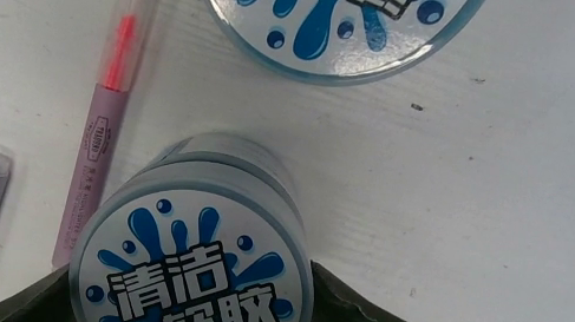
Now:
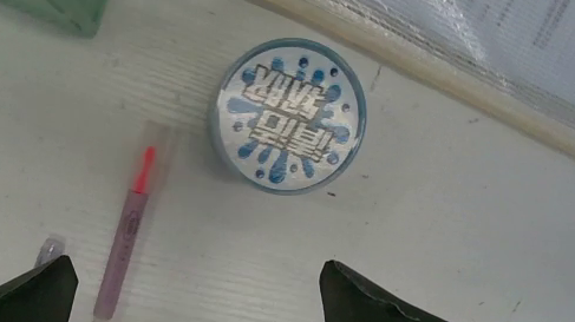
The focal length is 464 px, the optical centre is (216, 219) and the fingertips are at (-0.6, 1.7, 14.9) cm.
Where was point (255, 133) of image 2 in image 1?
out of view
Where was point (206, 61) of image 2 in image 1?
out of view
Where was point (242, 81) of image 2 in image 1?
out of view
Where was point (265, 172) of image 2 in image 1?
[286, 37]
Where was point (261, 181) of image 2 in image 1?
[278, 54]
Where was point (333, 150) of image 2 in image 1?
out of view
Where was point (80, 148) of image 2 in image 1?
[30, 14]
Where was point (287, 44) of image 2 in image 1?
out of view
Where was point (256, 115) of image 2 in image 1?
out of view
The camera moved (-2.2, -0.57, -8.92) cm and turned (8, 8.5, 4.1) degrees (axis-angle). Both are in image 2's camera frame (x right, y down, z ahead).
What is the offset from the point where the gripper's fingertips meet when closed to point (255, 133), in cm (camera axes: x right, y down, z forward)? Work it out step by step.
Match in image 1: out of view, so can't triangulate
Depth by eye ≈ 18.5 cm
Right of the camera = (x - centre x) × depth / focal length = (255 - 216) × 18.5 / 464 = 1.6 cm
Down from the camera = (y - centre y) × depth / focal length = (133 - 219) × 18.5 / 464 = -3.4 cm
Offset = (right, down, depth) - fingertips = (1.6, -3.4, 18.5) - (-0.6, 1.7, 14.9) = (2.2, -5.1, 3.6) cm
Between the fingers? no
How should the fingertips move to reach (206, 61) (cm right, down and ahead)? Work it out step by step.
Match in image 1: out of view, so can't triangulate
Depth by eye ≈ 24.4 cm
Right of the camera = (x - centre x) × depth / focal length = (206 - 216) × 24.4 / 464 = -0.5 cm
Down from the camera = (y - centre y) × depth / focal length = (61 - 219) × 24.4 / 464 = -8.3 cm
Offset = (right, down, depth) - fingertips = (-0.5, -8.3, 24.4) - (-0.6, 1.7, 14.9) = (0.1, -10.0, 9.5) cm
Between the fingers? no
